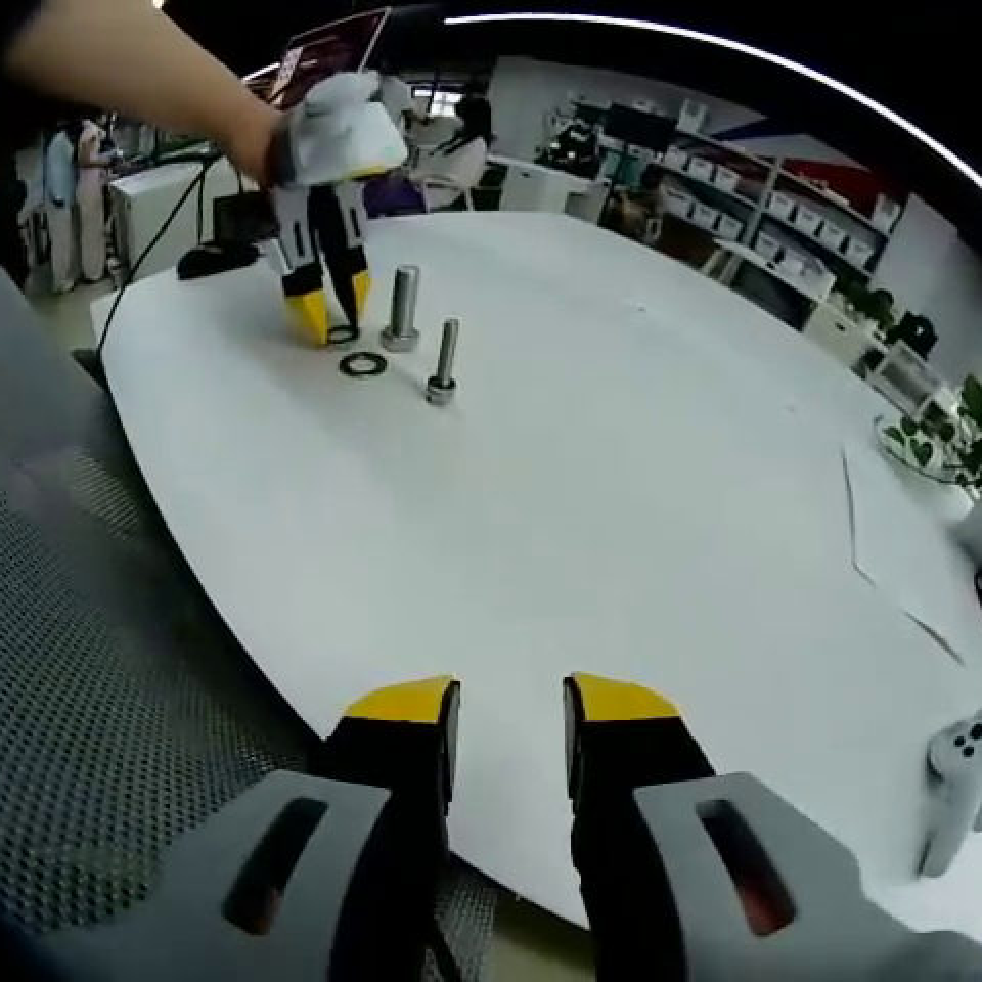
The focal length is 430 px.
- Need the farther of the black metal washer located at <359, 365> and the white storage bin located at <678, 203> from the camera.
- The white storage bin
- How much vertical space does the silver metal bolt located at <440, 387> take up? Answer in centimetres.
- 5.3 centimeters
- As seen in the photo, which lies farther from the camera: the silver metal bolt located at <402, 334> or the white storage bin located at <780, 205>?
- The white storage bin
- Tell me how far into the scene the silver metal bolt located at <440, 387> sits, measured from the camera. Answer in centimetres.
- 28.7 centimeters
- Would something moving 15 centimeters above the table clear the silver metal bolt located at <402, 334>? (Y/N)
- Y
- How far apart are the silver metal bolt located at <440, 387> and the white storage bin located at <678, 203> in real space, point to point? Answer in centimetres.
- 534.2 centimeters
